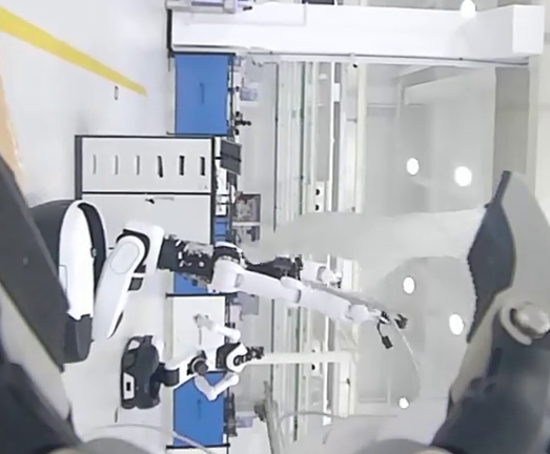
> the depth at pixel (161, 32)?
Relative to the camera, pixel (161, 32) sits at a depth of 6.05 metres.
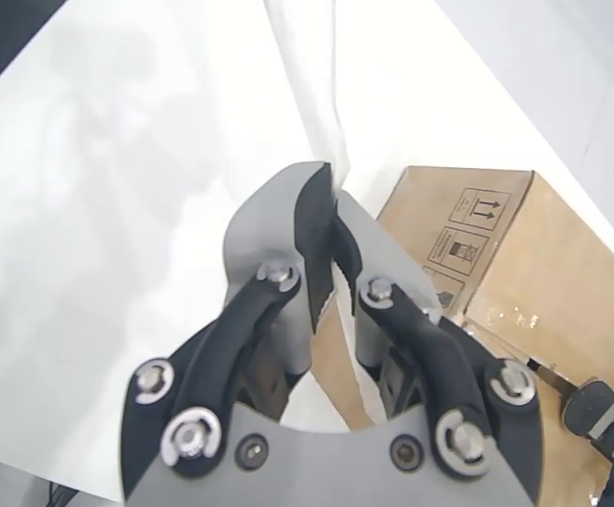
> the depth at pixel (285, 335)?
Relative to the camera, pixel (285, 335) sits at a depth of 0.09 metres.
